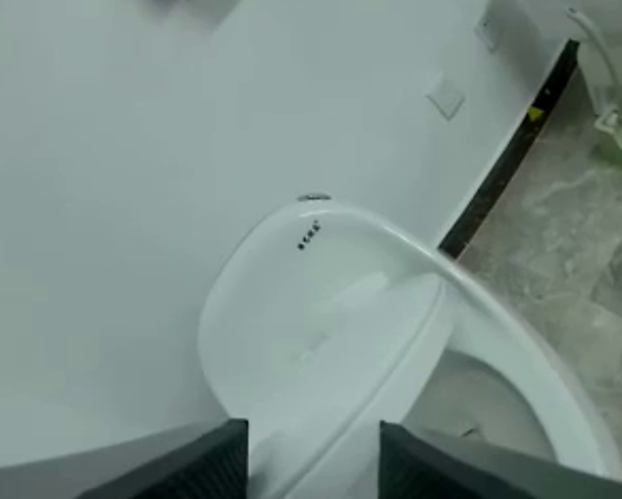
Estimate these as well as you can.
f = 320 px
Input: camera to pixel 96,328 distance pls
Output: approximately 0.684 metres
Input: Is the seat at 548,389 more in the foreground than pixel 143,22? True or false?
Output: true
Input: Pixel 308,164 is how far from the seat at 548,389?
Output: approximately 0.612 metres
Input: From where this photo was taken, how far away is pixel 550,274?
Output: approximately 0.656 metres
